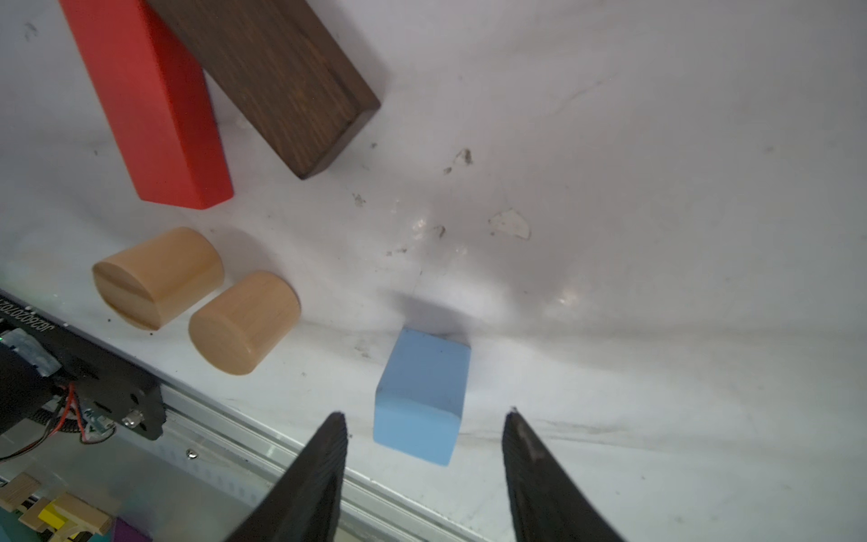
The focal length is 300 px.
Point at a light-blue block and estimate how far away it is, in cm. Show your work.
Position in the image: (422, 382)
Edges: (379, 383), (462, 408)
Size in the image = sqrt((462 - 379)**2 + (408 - 383)**2) = 87 px
Real size ~ 2.9 cm
Depth = focal length * real size / size in the image = 300 * 2.9 / 87 = 10.0 cm
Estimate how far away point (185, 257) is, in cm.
12.4
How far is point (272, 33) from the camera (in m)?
0.076
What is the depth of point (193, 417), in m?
0.217
